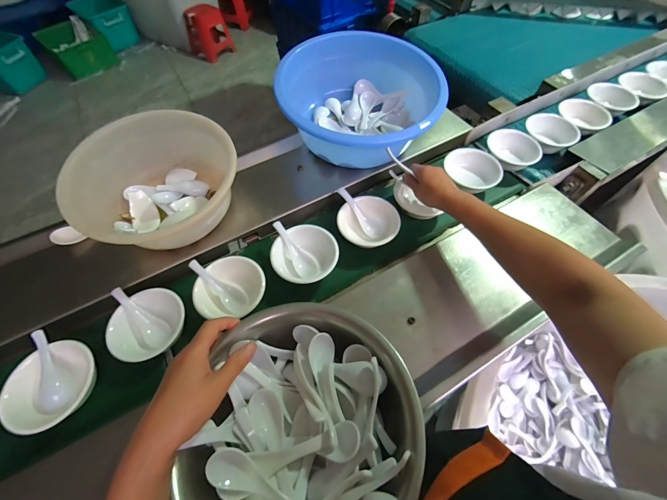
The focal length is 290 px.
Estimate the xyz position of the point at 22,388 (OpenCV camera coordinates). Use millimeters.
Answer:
(-434, 194, 412)

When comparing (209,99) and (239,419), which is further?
(209,99)

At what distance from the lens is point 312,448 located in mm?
310

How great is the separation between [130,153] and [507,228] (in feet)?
2.072

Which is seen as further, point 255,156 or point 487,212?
point 255,156

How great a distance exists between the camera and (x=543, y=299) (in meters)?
0.340

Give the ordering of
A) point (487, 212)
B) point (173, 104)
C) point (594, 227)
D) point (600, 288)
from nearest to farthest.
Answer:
1. point (600, 288)
2. point (487, 212)
3. point (594, 227)
4. point (173, 104)

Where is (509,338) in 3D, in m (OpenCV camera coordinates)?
(0.249, 0.126, 0.417)

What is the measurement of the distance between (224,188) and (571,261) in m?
0.482

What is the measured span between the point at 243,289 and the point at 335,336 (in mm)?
204

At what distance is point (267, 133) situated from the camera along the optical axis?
200.0 centimetres

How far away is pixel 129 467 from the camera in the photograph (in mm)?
229

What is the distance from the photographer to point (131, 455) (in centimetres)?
23.3

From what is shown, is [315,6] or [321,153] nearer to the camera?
[321,153]

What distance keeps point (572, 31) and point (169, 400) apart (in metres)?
1.561

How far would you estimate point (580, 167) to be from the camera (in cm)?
60.0

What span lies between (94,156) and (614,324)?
729 mm

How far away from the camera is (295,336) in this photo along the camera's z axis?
0.383 m

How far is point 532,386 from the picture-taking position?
0.770 meters

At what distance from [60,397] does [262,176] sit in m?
0.488

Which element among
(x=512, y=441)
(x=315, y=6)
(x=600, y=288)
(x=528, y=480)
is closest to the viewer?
(x=528, y=480)

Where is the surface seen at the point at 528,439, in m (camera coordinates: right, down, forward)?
(0.493, 0.478, 0.743)

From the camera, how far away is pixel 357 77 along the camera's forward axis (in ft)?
2.268
